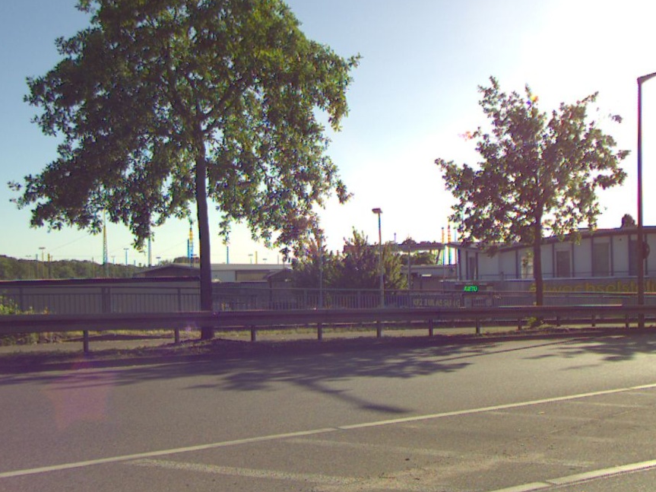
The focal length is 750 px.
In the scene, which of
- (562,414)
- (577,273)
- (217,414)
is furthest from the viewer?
(577,273)

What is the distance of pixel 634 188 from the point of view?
2769 centimetres

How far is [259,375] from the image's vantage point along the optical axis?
1140 cm

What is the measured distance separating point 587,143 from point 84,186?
595 inches

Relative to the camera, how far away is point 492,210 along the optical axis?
2394 centimetres

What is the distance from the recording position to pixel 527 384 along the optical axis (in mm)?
11657

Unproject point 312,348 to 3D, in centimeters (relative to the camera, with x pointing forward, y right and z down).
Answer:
(1605, -36, 212)

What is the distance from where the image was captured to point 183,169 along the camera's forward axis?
53.3 ft

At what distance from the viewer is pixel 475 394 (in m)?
10.5

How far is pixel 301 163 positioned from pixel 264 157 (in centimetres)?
96

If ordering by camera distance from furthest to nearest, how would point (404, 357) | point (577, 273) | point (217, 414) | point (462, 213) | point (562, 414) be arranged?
point (577, 273) → point (462, 213) → point (404, 357) → point (562, 414) → point (217, 414)

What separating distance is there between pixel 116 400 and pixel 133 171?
33.4 feet

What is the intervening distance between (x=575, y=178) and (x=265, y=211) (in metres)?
10.9

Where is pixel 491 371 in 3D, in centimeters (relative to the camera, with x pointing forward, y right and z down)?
(1299, 274, 206)

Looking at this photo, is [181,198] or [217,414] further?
[181,198]

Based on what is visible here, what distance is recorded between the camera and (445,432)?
768 cm

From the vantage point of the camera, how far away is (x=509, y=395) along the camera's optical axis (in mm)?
10562

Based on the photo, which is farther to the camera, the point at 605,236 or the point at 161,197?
the point at 605,236

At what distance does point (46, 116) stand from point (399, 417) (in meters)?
8.83

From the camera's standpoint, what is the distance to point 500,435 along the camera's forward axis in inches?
304

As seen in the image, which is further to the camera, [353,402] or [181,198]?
[181,198]

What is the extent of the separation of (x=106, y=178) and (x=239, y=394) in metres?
8.44

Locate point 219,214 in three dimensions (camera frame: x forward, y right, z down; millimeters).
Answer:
(18571, -2737, -760)
